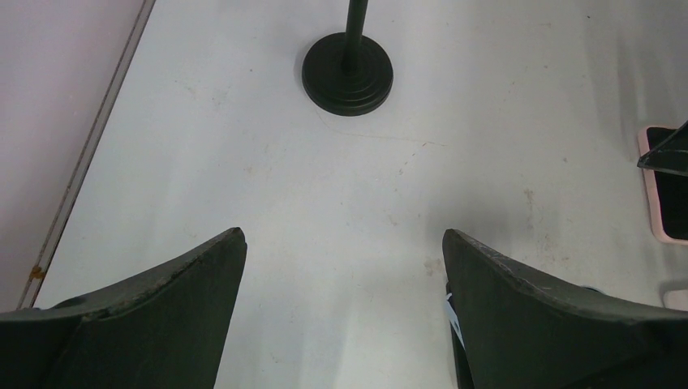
Query: closest to cam between pixel 506,74 and pixel 195,374?
Result: pixel 195,374
Query: Identify whichever of pixel 647,37 and pixel 330,338 lies farther from the camera.
Result: pixel 647,37
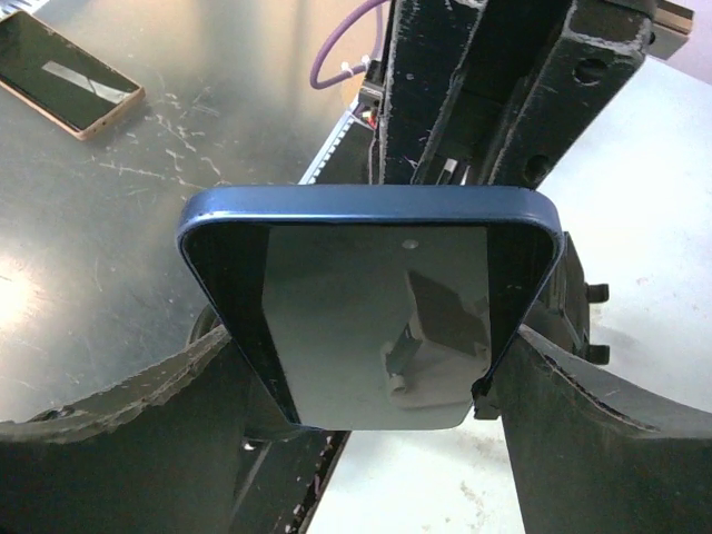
Query: closest to cam between pixel 696,467 and pixel 539,264?
Result: pixel 696,467
Query: Identify whichever of pixel 102,373 and pixel 404,208 lies farther from the camera.
Result: pixel 102,373
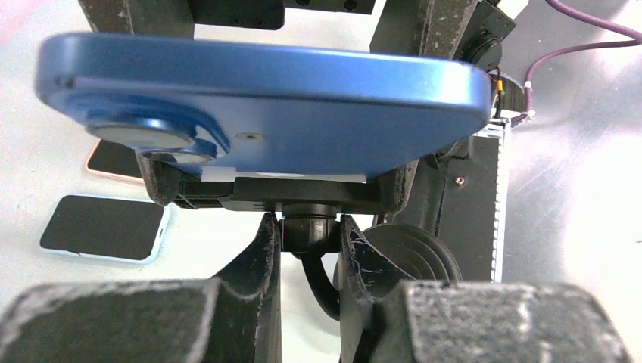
Query: closest to cam between pixel 537,330 and pixel 146,262?
Result: pixel 537,330
Query: Identify whichever of pixel 10,146 and pixel 438,173 lies farther from the camera.
Result: pixel 10,146
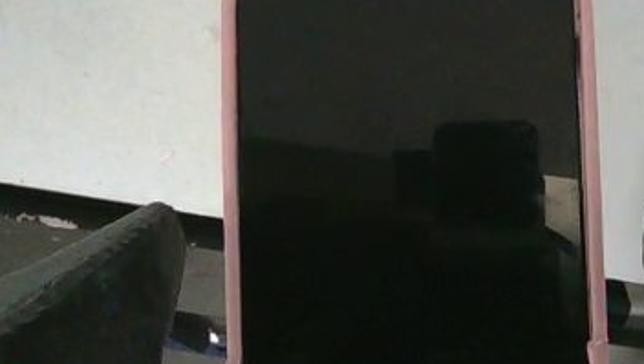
Query: closest to cam between pixel 359,66 and pixel 112,145?
Result: pixel 359,66
Query: Identify whichever of pixel 112,205 and pixel 478,282 lies farther from the camera.
Result: pixel 112,205
